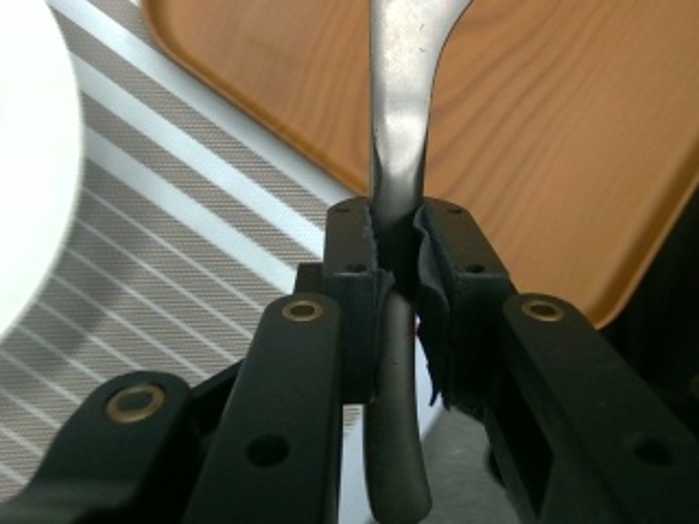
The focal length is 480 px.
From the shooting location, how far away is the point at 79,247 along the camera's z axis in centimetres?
20.9

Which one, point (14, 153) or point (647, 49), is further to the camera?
point (647, 49)

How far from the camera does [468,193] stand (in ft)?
0.763

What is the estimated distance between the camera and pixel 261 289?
0.718 feet

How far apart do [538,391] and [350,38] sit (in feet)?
0.679

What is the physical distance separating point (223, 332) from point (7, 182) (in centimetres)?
10.3

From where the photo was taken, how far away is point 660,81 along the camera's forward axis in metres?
0.248

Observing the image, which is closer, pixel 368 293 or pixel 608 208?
pixel 368 293

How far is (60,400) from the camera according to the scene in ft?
0.672

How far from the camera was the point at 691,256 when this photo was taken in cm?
24.7

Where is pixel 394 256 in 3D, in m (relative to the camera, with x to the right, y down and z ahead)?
(0.010, -0.001, 0.104)

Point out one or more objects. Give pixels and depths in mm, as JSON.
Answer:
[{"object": "knife", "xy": [403, 164], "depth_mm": 97}]

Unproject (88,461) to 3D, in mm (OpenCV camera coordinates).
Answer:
(-29, 22, 53)

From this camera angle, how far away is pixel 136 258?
212 millimetres

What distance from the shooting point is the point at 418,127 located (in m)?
0.096

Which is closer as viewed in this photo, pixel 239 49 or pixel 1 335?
pixel 1 335

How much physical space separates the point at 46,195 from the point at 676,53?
31.2cm

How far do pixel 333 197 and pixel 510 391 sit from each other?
16.1cm
